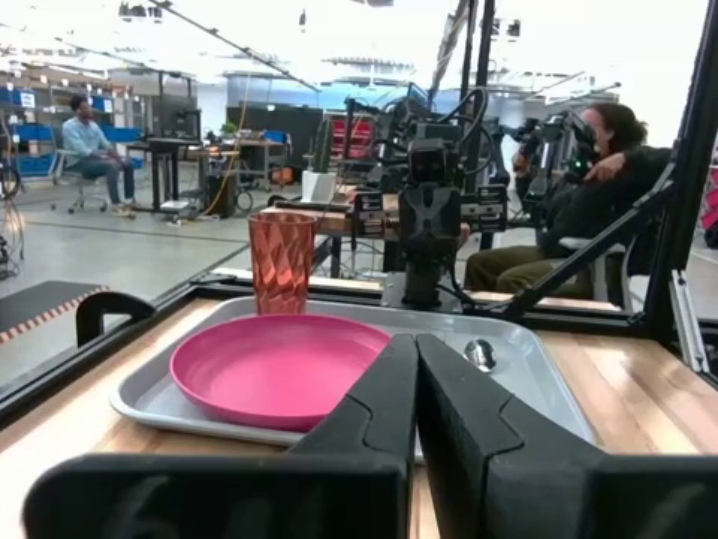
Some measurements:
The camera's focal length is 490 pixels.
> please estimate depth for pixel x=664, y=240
691 millimeters
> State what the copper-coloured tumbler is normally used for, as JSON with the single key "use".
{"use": "holding drinks"}
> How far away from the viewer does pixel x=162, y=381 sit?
521 millimeters
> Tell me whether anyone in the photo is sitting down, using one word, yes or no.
Yes
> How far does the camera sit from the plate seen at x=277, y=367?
563 millimeters
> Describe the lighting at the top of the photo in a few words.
Very bright and overexposed
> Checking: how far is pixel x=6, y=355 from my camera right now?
2419 millimeters
